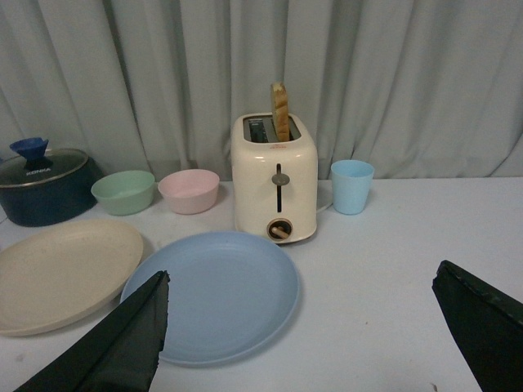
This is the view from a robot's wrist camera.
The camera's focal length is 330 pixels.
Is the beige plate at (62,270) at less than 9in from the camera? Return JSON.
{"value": false}
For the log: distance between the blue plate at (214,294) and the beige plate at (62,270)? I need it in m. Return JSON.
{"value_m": 0.247}
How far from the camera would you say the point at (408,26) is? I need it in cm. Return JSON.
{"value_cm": 54.5}
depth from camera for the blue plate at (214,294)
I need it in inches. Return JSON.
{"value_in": 17.3}
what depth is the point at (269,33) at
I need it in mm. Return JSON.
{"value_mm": 560}
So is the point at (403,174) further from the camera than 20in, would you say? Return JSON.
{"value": true}
